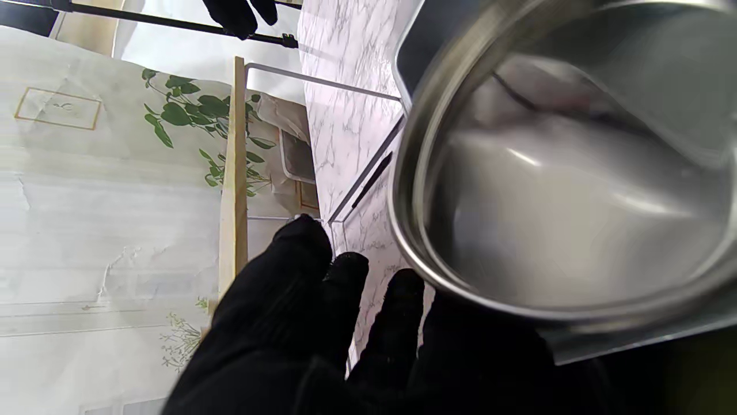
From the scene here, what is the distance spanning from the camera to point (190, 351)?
1.908 ft

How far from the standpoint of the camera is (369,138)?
17.26 inches

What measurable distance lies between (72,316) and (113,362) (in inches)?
4.12

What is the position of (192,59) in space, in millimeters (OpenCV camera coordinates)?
(-972, -923, 1795)

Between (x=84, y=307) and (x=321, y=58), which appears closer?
(x=84, y=307)

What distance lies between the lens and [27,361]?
1.549 ft

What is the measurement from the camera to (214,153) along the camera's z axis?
791 mm

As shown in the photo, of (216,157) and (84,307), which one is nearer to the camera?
(84,307)

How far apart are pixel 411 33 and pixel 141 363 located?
25.41 inches

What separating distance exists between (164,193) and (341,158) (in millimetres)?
424

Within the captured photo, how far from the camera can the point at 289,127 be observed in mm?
957

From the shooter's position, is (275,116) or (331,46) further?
(275,116)

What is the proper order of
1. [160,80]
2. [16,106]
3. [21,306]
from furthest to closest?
[160,80] > [16,106] > [21,306]

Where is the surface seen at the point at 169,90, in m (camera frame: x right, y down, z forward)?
(-0.500, -0.339, 0.813)

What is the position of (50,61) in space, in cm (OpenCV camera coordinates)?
(-70.9, -36.1, 70.2)

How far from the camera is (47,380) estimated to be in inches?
18.64

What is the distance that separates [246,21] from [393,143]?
19.6 centimetres

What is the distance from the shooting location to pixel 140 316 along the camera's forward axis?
1.860ft

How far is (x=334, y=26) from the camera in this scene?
584mm

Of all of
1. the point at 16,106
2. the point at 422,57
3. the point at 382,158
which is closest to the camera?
the point at 422,57

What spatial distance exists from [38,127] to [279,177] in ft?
1.63

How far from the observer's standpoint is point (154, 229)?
64.3 centimetres

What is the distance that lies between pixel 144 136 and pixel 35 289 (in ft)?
1.23
